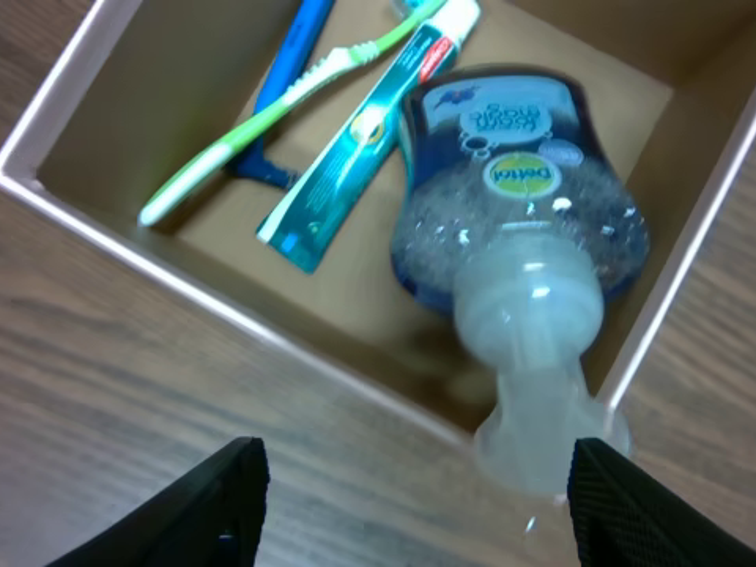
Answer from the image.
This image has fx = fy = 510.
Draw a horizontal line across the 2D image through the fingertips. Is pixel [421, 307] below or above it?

above

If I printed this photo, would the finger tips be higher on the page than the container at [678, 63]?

no

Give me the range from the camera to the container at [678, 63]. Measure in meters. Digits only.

0.231

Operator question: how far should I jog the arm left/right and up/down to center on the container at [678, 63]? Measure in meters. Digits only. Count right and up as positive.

0.121, 0.065

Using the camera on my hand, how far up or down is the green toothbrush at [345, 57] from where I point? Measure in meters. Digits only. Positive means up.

0.068

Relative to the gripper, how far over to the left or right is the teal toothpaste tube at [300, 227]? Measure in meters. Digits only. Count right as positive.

-0.051

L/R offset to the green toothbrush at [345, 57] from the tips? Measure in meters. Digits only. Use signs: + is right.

-0.031

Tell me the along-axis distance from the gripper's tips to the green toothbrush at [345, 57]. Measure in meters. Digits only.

0.184

